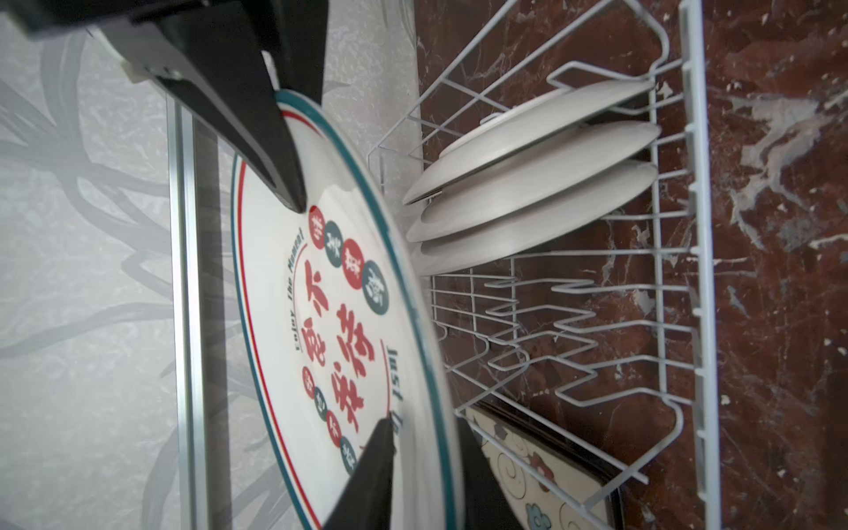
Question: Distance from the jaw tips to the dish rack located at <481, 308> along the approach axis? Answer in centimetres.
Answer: 30.6

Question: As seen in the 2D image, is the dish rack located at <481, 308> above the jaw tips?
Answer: yes

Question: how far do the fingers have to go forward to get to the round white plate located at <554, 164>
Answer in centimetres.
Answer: 10.2

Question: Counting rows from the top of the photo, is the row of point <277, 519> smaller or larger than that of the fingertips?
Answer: larger

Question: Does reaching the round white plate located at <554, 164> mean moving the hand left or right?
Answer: right

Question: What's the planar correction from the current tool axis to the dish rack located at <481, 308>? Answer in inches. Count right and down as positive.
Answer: 3.6, 6.5

